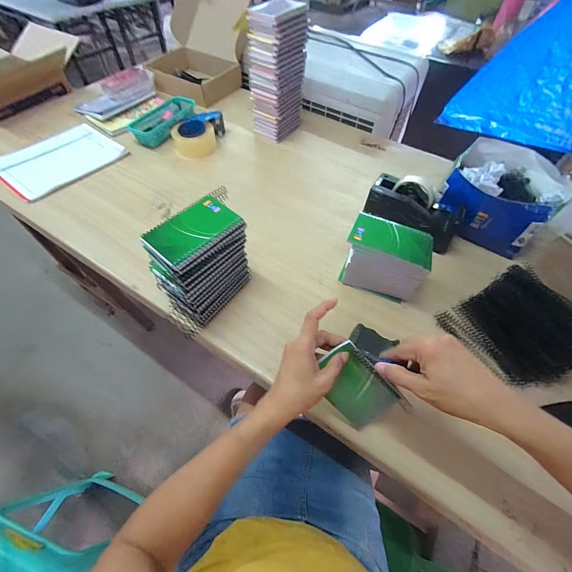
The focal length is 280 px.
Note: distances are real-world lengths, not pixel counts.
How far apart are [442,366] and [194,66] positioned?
4.819 ft

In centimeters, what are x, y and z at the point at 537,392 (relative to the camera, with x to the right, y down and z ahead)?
(41.3, 17.5, 45.9)

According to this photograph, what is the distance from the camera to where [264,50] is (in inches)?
27.84

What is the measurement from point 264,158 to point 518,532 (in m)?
0.95

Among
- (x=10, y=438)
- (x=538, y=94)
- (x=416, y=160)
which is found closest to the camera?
(x=416, y=160)

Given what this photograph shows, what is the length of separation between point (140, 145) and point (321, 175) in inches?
21.92

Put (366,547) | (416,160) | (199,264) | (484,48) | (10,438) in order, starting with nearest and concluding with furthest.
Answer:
(199,264) → (366,547) → (416,160) → (10,438) → (484,48)

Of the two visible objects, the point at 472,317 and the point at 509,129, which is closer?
the point at 472,317

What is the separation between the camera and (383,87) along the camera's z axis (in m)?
0.86

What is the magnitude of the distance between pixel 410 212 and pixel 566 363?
0.38 m

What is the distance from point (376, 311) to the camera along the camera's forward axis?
1.826 ft

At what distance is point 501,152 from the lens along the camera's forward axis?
26.88 inches

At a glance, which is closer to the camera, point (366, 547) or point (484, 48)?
point (366, 547)

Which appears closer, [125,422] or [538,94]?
[125,422]

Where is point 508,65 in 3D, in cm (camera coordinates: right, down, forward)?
(107.6, -107.0, 135.3)

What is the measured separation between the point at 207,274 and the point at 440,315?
17.37 inches

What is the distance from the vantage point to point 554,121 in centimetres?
154.2

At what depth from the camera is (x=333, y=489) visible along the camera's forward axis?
1.754 feet

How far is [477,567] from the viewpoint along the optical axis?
77.1 centimetres

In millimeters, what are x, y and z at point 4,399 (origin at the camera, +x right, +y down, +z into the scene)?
(-1398, 563, 1386)

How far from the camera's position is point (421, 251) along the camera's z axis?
0.47 metres

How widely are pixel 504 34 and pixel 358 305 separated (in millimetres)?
2253

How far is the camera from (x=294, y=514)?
0.49m
